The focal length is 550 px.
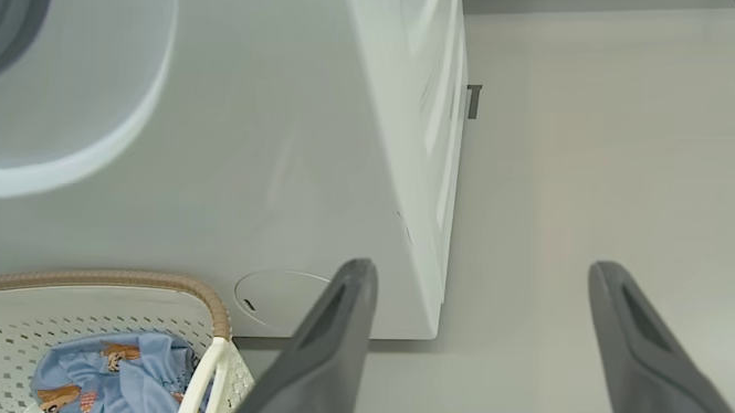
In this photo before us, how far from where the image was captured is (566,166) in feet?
1.990

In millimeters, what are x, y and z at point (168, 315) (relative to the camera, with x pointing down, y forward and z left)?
(84, 442, 150)

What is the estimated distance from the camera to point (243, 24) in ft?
0.865

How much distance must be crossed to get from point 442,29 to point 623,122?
29.6 cm

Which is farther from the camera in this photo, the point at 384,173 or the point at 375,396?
the point at 375,396

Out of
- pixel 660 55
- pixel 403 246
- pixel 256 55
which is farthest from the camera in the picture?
pixel 660 55

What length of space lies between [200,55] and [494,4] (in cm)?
72.7

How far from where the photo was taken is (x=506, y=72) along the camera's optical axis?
0.758 metres

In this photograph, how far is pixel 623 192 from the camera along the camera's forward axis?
1.848 ft

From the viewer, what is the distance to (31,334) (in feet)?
1.584

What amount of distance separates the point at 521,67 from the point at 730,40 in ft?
1.011

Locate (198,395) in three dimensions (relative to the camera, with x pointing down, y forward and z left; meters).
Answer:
(0.109, 0.325, 0.095)

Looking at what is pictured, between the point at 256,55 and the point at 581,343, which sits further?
the point at 581,343

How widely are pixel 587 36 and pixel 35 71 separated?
703 millimetres

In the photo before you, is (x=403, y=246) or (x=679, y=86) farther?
(x=679, y=86)

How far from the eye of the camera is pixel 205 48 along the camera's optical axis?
0.277 m

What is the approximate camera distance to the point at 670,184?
55.7 cm

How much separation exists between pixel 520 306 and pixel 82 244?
1.166 feet

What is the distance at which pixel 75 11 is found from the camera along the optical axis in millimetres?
297

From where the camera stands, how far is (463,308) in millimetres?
505

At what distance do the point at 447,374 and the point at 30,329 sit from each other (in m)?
0.341

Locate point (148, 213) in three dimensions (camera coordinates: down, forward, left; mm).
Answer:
(5, 380, 140)

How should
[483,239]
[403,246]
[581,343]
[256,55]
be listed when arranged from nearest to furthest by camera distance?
1. [256,55]
2. [403,246]
3. [581,343]
4. [483,239]
